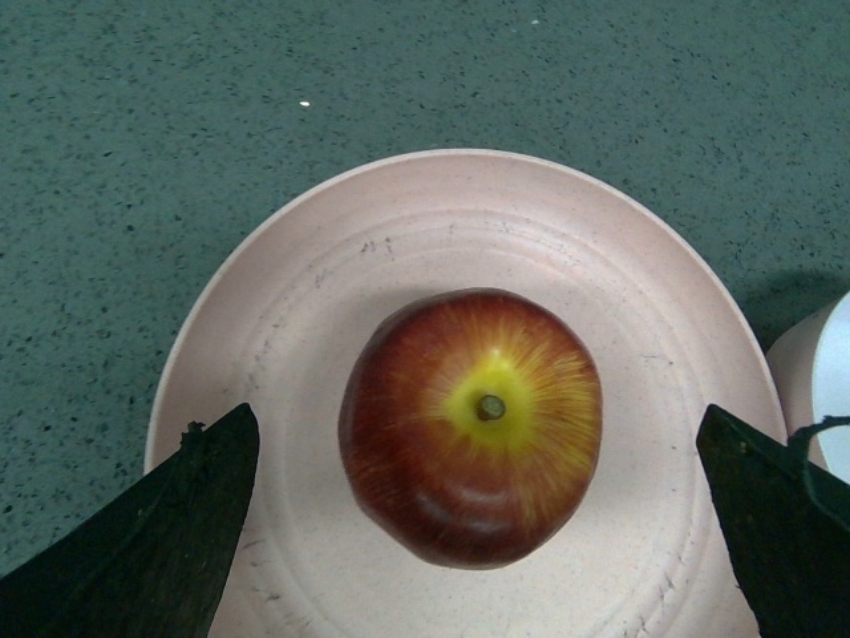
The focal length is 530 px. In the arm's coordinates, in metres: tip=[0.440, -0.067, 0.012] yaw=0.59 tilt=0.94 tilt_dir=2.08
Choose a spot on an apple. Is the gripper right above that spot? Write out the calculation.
Apple: at (470, 415)
Going straight down, the gripper lands at: (449, 452)
Offset right in the picture ≈ 0.005 m
Offset up in the picture ≈ 0.010 m
Picture right, in the arm's axes = (cos(yaw), sin(yaw)) = (cos(0.59), sin(0.59)) = (0.831, 0.556)
Picture up, in the arm's axes = (-sin(yaw), cos(yaw)) = (-0.556, 0.831)
Move = offset right * picture right + offset up * picture up = 0.005 * (0.831, 0.556) + 0.010 * (-0.556, 0.831) = (-0.001, 0.011) m
New position = tip + move = (0.440, -0.067) + (-0.001, 0.011) = (0.439, -0.056) m
Distance to move = sqrt((-0.001)^2 + 0.011^2) = 0.011 m
Lined up (within 0.02 m)? 0.011 < 0.02, so yes
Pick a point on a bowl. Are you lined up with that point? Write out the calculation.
Bowl: at (810, 358)
Going straight down, the gripper lands at: (449, 452)
Offset right in the picture ≈ 0.139 m
Offset up in the picture ≈ 0.044 m
Picture right, in the arm's axes = (cos(yaw), sin(yaw)) = (cos(0.59), sin(0.59)) = (0.831, 0.556)
Picture up, in the arm's axes = (-sin(yaw), cos(yaw)) = (-0.556, 0.831)
Move = offset right * picture right + offset up * picture up = 0.139 * (0.831, 0.556) + 0.044 * (-0.556, 0.831) = (0.091, 0.114) m
New position = tip + move = (0.440, -0.067) + (0.091, 0.114) = (0.531, 0.047) m
Distance to move = sqrt(0.091^2 + 0.114^2) = 0.146 m
Lined up (within 0.02 m)? 0.146 >= 0.02, so no
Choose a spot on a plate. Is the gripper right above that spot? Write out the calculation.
Plate: at (403, 229)
Going straight down, the gripper lands at: (449, 452)
Offset right in the picture ≈ -0.010 m
Offset up in the picture ≈ 0.095 m
Picture right, in the arm's axes = (cos(yaw), sin(yaw)) = (cos(0.59), sin(0.59)) = (0.831, 0.556)
Picture up, in the arm's axes = (-sin(yaw), cos(yaw)) = (-0.556, 0.831)
Move = offset right * picture right + offset up * picture up = -0.010 * (0.831, 0.556) + 0.095 * (-0.556, 0.831) = (-0.061, 0.073) m
New position = tip + move = (0.440, -0.067) + (-0.061, 0.073) = (0.379, 0.006) m
Distance to move = sqrt((-0.061)^2 + 0.073^2) = 0.095 m
Lined up (within 0.02 m)? 0.095 >= 0.02, so no
